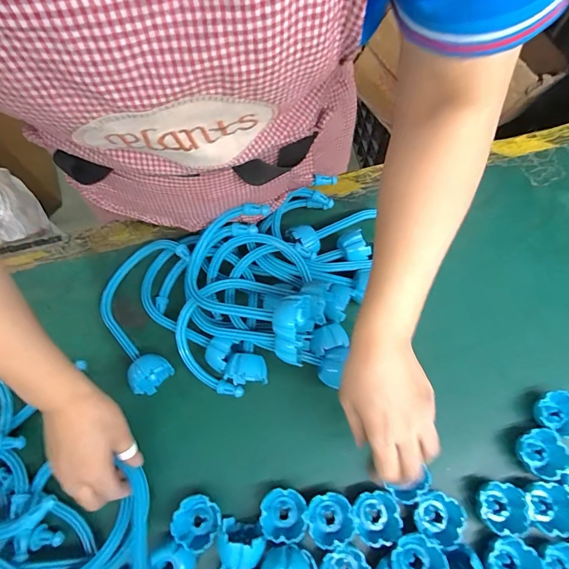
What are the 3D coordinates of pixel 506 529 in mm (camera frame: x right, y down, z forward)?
(227, 251, 374)

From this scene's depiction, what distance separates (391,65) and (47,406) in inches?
36.84

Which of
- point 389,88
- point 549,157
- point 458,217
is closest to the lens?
point 458,217

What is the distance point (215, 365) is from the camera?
1.438ft

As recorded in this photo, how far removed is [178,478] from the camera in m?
0.41

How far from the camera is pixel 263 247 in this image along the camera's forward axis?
0.48 m

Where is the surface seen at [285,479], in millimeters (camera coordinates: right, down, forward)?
(1, 223, 418)

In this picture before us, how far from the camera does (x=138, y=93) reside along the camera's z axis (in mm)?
191

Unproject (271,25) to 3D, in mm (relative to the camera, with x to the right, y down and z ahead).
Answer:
(-6, -119, 168)

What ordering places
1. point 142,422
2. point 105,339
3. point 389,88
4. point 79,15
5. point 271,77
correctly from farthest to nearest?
point 389,88 → point 105,339 → point 142,422 → point 271,77 → point 79,15

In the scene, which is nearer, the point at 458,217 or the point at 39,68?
the point at 39,68

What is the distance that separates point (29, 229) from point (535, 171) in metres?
0.83

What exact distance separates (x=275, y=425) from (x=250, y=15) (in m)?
0.41

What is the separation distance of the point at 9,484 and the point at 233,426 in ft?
0.82

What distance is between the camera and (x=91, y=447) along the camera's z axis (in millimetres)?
334

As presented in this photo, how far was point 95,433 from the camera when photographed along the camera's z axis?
0.34 meters

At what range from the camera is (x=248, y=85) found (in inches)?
7.94

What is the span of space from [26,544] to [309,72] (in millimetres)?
503

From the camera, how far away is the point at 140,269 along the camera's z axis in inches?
20.02

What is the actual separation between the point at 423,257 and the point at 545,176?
429 mm

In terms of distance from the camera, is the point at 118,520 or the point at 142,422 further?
the point at 142,422

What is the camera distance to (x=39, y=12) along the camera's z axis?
0.493ft

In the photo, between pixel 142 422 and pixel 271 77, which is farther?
pixel 142 422
